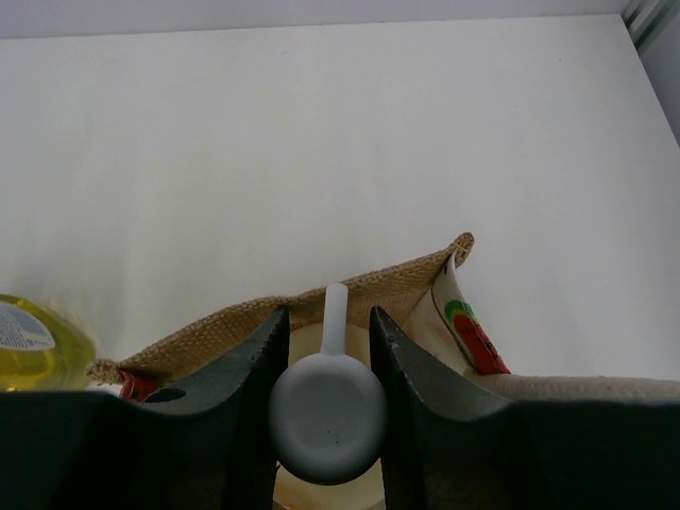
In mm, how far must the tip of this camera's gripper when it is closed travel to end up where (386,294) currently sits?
25

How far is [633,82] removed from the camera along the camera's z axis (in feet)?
1.26

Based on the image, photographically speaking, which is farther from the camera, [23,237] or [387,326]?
[23,237]

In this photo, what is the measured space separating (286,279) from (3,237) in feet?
0.72

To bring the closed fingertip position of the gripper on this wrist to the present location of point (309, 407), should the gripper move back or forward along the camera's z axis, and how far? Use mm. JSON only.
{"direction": "back", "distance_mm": 55}

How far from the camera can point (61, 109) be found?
1.186 ft

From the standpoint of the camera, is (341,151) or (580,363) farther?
(341,151)

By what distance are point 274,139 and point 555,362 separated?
0.907ft

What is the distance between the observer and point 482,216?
1.080 ft

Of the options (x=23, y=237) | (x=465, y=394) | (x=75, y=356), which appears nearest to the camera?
(x=465, y=394)

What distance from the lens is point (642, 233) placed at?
32.6 centimetres

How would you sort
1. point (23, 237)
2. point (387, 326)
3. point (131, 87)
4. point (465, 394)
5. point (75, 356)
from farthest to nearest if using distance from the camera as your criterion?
point (131, 87) > point (23, 237) > point (75, 356) > point (387, 326) > point (465, 394)

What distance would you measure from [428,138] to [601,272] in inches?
6.79

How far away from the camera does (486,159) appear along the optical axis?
0.35m

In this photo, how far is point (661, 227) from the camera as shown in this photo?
12.92 inches

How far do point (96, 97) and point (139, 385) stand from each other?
1.095ft

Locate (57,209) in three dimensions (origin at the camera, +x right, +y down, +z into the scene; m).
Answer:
(-0.223, -0.039, 0.325)

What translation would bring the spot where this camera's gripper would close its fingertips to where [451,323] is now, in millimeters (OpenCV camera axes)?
(45, 4, 8)

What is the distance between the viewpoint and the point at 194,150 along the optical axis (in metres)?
0.35

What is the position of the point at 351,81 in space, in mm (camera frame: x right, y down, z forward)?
(10, -162, 378)

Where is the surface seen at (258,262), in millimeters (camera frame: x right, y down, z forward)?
(-61, 3, 311)

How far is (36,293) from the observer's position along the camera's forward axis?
30.0 cm

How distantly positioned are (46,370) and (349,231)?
8.38 inches

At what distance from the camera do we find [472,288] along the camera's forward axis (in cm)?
30.7

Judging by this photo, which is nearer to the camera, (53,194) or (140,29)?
(53,194)

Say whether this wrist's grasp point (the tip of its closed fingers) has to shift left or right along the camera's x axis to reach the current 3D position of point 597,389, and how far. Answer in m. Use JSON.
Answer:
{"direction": "right", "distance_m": 0.064}

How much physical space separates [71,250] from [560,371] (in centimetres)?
36.7
